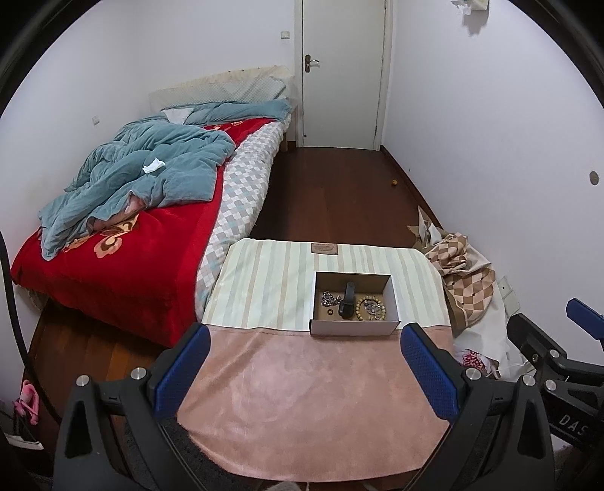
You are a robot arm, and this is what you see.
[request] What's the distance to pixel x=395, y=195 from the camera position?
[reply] 173.0 cm
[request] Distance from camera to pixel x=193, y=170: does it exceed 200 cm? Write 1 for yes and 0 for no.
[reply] 0
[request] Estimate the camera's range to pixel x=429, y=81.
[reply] 111.5 cm
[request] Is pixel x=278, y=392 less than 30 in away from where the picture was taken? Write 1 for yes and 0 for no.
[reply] 1
